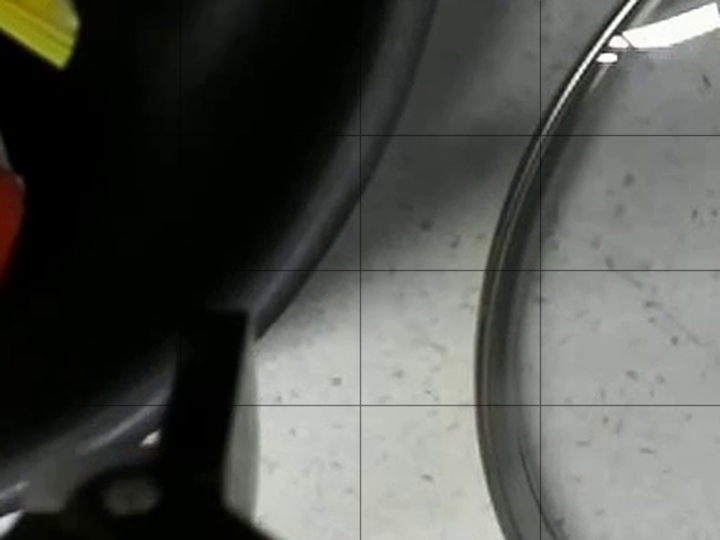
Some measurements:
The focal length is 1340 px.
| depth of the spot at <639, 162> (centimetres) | 27.9 |
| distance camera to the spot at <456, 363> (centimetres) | 30.3 |
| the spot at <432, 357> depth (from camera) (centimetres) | 30.2 |
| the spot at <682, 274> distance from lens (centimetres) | 29.3 |
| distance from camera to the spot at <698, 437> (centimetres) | 31.4 |
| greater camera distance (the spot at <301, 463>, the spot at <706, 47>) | spot at <301, 463> |
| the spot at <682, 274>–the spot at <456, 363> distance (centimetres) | 5.4 |
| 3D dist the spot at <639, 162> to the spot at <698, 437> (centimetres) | 7.4 |
